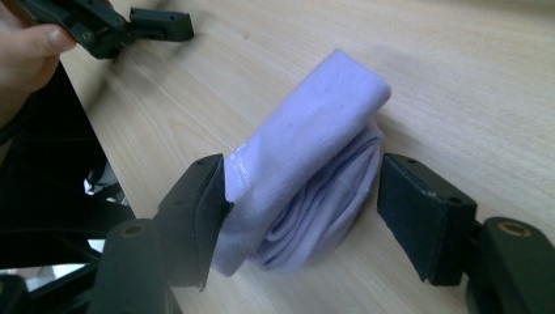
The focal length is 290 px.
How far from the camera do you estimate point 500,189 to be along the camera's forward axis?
0.090 meters

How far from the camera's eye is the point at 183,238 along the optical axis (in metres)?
0.065

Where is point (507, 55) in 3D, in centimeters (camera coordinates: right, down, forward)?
(7.9, -3.5, 9.6)

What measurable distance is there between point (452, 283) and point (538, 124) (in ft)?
0.197

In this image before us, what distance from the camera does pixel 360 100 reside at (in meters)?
0.097

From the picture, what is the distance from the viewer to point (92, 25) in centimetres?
19.3

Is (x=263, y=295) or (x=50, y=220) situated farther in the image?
(x=50, y=220)

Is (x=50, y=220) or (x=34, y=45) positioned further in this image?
(x=50, y=220)

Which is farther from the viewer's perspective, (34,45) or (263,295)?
(34,45)

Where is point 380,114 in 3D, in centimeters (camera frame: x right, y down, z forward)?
(4.3, -1.8, 11.9)

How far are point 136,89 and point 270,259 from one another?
20.7 cm

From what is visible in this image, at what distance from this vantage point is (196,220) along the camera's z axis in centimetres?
6.7

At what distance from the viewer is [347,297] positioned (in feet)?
0.363

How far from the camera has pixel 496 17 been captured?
0.330ft

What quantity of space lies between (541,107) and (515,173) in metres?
0.022

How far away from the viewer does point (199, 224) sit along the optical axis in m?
0.069

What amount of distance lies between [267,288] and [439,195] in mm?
95

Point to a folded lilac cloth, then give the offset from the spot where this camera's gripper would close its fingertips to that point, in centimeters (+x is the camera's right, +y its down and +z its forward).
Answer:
(314, 131), offset (0.5, -1.6, -0.9)
